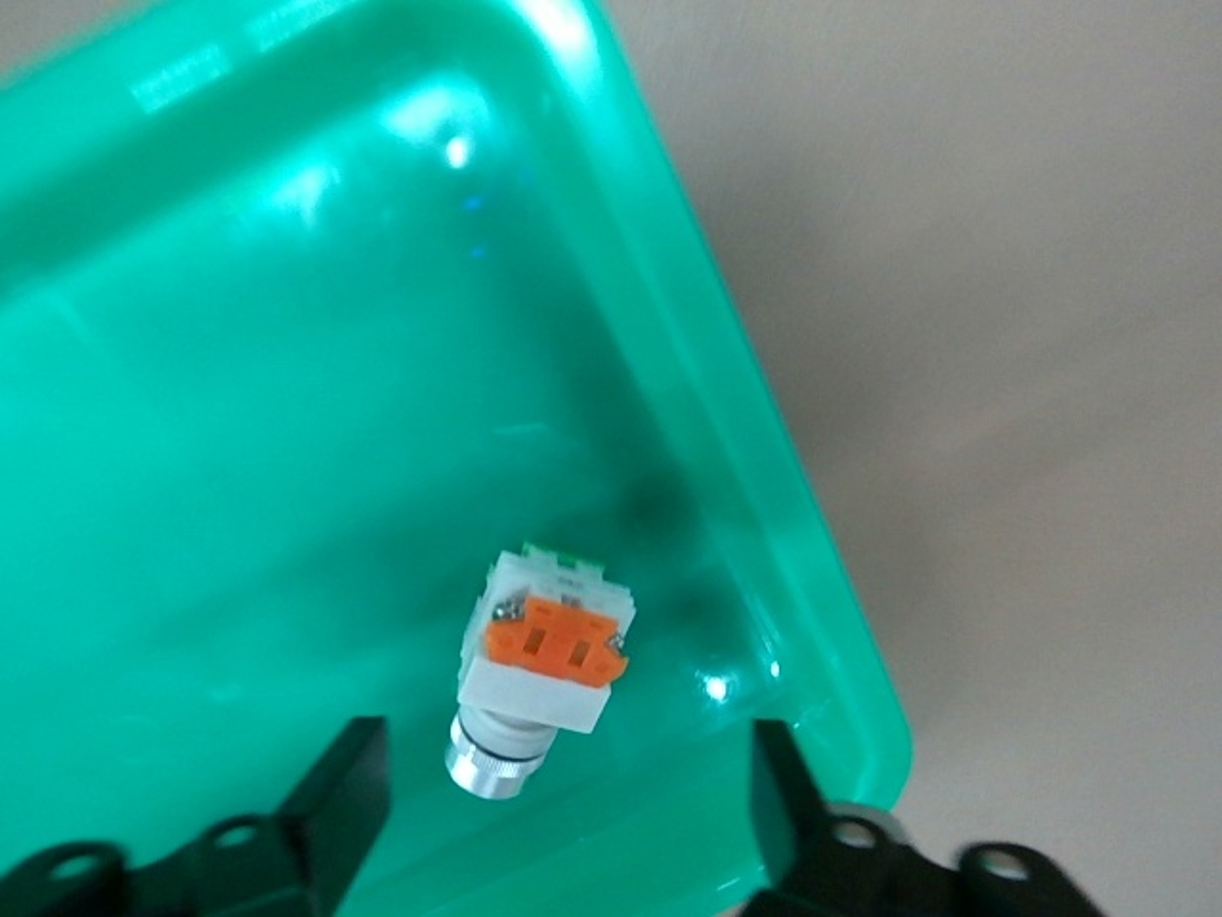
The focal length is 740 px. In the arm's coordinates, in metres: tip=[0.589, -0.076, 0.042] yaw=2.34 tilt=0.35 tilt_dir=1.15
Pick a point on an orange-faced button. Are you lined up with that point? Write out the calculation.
Orange-faced button: at (547, 652)
Spot straight below the gripper: (564, 692)
Error right in the image ≈ -0.004 m
Error up in the image ≈ 0.011 m
Image right, in the arm's axes = (cos(yaw), sin(yaw)) = (cos(2.34), sin(2.34)) = (-0.696, 0.718)
Image up, in the arm's axes = (-sin(yaw), cos(yaw)) = (-0.718, -0.696)
Move = error right · image right + error up · image up = -0.004 · (-0.696, 0.718) + 0.011 · (-0.718, -0.696) = (-0.005, -0.011) m
Target = tip + move = (0.589, -0.076) + (-0.005, -0.011) = (0.584, -0.087) m
Length of the move = √((-0.005)² + (-0.011)²) = 0.012 m
Lined up (within 0.02 m)? 0.012 < 0.02, so yes
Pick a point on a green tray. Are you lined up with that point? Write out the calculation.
Green tray: at (287, 381)
Spot straight below the gripper: (564, 692)
Error right in the image ≈ -0.061 m
Error up in the image ≈ 0.073 m
Image right, in the arm's axes = (cos(yaw), sin(yaw)) = (cos(2.34), sin(2.34)) = (-0.696, 0.718)
Image up, in the arm's axes = (-sin(yaw), cos(yaw)) = (-0.718, -0.696)
Move = error right · image right + error up · image up = -0.061 · (-0.696, 0.718) + 0.073 · (-0.718, -0.696) = (-0.010, -0.095) m
Target = tip + move = (0.589, -0.076) + (-0.010, -0.095) = (0.579, -0.171) m
Length of the move = √((-0.010)² + (-0.095)²) = 0.096 m
Lined up (within 0.02 m)? 0.096 ≥ 0.02, so no
